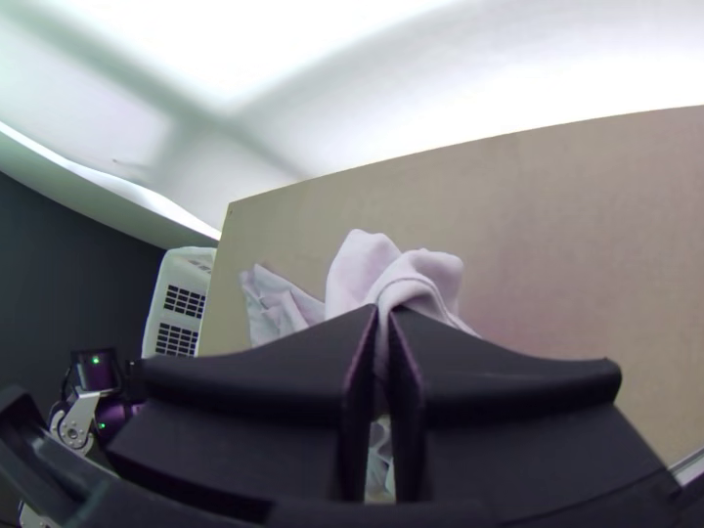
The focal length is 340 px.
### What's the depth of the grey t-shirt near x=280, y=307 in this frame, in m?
approximately 0.49 m

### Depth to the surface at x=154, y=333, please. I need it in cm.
approximately 92 cm

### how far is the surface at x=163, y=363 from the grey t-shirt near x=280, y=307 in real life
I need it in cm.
approximately 46 cm

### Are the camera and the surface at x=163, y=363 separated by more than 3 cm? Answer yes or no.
yes

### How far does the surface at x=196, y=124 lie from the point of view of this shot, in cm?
approximately 55 cm

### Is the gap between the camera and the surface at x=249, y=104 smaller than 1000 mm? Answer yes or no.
yes

